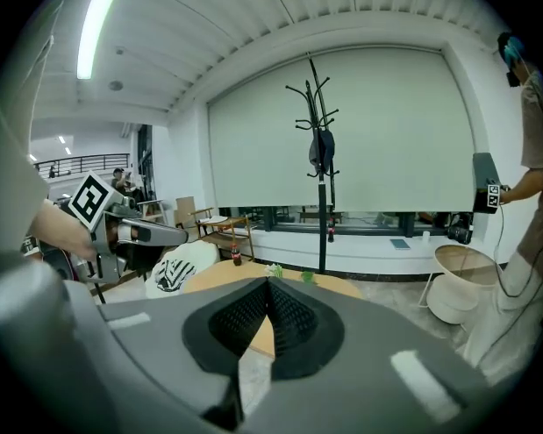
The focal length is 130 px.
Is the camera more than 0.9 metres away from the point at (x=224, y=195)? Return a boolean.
True
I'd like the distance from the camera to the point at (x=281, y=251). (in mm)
1488 millimetres from the camera.
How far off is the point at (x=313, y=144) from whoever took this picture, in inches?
I'd estimate 33.1 inches.
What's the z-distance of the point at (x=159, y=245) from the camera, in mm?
The point at (x=159, y=245) sits about 169 millimetres away.
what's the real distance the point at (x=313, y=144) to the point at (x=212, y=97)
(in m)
Estimated: 2.084 metres.
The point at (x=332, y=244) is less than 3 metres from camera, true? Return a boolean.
True
